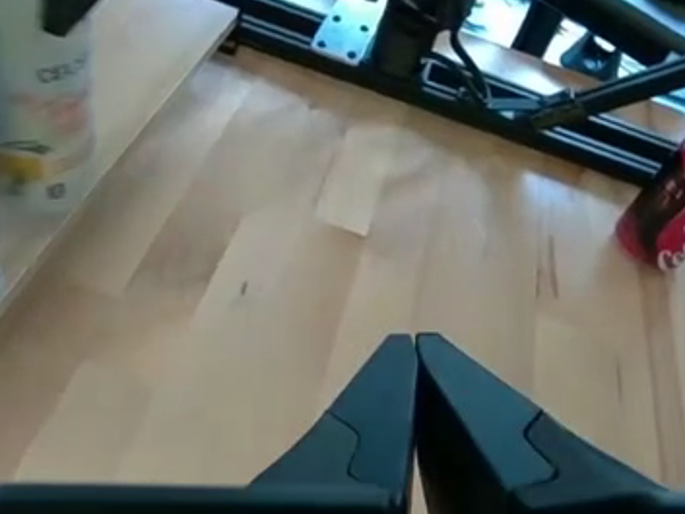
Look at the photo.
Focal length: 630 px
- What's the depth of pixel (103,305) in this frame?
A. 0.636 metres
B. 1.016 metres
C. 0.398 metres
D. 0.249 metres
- C. 0.398 metres
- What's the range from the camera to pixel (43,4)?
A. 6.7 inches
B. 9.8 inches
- B. 9.8 inches
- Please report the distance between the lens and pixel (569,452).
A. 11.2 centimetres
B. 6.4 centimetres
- B. 6.4 centimetres
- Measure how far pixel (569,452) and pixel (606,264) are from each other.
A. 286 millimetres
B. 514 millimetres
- B. 514 millimetres
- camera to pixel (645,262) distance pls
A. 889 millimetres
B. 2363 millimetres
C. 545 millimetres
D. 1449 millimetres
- C. 545 millimetres
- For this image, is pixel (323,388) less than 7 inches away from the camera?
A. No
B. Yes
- A. No
